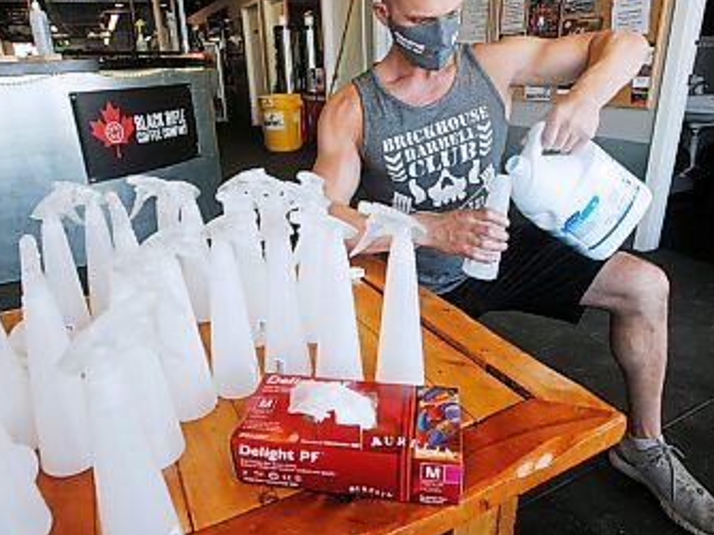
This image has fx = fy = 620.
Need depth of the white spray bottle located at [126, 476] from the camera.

~21.4 inches

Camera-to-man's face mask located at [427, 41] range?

~49.3 inches

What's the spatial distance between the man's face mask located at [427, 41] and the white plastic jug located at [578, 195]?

~18.6 inches

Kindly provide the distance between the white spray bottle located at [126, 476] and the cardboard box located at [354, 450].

~8.4 inches

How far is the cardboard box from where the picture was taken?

~24.2 inches

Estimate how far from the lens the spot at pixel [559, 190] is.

~38.9 inches

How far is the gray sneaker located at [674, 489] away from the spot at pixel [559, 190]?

~27.6 inches

